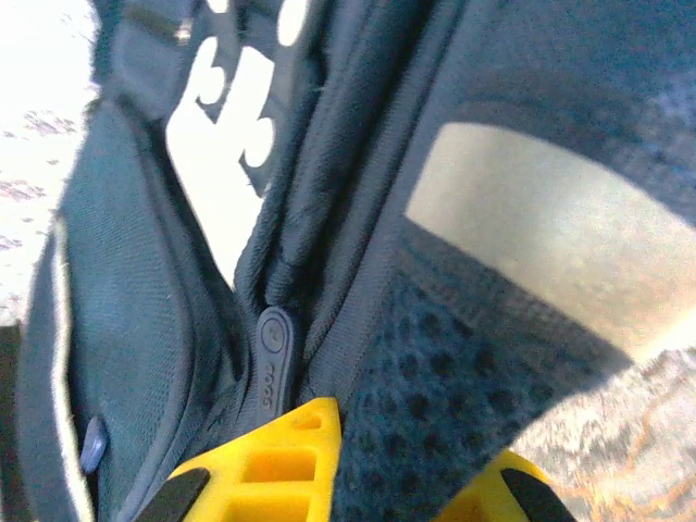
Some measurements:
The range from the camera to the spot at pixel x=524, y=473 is 2.4 in.
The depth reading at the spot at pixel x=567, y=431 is 5.6 in.
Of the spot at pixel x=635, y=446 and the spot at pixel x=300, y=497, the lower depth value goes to the spot at pixel x=300, y=497.
